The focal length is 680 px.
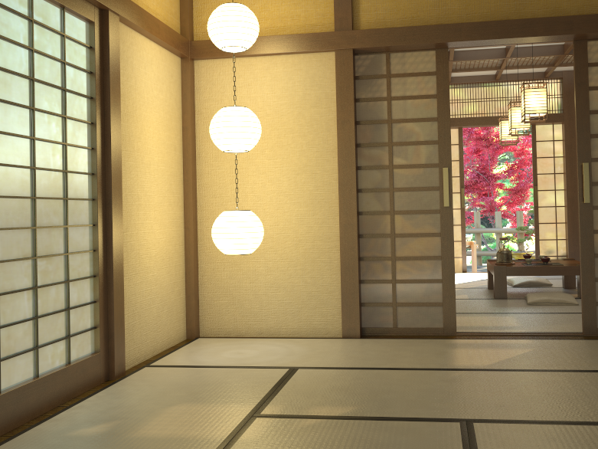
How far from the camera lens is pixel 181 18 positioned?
5.40 meters

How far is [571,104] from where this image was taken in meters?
9.86

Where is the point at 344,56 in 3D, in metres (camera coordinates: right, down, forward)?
(0.36, -1.30, 5.20)

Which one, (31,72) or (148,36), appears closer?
(31,72)

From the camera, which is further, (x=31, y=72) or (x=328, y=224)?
(x=328, y=224)

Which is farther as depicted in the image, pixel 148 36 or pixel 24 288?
pixel 148 36

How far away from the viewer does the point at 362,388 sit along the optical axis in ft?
12.2

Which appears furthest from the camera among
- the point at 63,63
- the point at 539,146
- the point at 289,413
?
the point at 539,146

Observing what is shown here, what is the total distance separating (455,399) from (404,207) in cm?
213

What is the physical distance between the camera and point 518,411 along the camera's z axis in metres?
3.21

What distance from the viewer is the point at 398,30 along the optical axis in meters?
5.09

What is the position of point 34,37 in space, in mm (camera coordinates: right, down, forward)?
(-1345, -951, 3484)

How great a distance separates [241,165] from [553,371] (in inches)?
110

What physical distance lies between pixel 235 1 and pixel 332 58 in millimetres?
930

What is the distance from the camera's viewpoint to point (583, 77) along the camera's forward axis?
501 centimetres

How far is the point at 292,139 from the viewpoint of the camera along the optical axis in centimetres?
535

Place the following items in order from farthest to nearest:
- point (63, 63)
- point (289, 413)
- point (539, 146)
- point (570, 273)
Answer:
point (539, 146) > point (570, 273) > point (63, 63) > point (289, 413)

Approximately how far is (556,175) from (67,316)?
8279 mm

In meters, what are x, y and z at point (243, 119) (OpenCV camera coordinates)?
(-0.38, -0.71, 4.58)

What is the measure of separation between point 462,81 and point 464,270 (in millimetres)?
2887

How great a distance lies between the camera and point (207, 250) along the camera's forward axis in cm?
550

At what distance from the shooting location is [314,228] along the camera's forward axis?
533cm

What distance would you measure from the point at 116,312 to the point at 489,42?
10.8 feet
